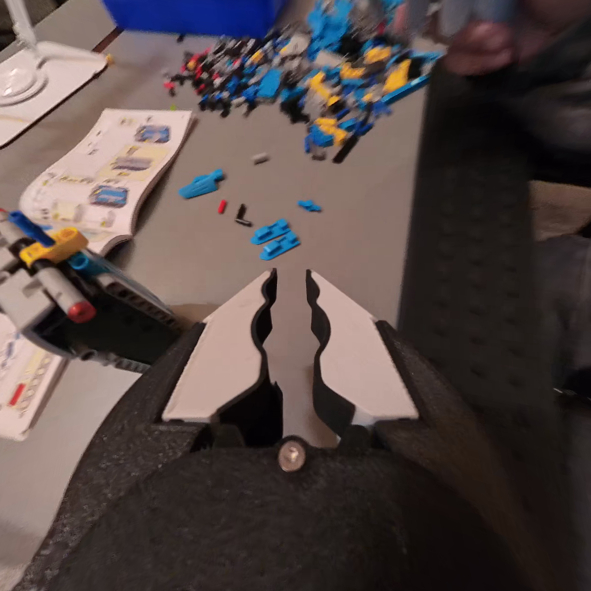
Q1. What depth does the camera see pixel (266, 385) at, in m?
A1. About 0.072 meters

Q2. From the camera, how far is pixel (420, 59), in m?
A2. About 0.331 meters

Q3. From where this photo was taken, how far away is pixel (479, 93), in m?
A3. About 0.276 meters

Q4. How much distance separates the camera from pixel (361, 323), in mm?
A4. About 94 millimeters

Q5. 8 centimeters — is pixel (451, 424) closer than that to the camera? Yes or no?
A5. Yes

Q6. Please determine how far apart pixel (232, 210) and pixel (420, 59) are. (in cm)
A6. About 33.4 centimeters

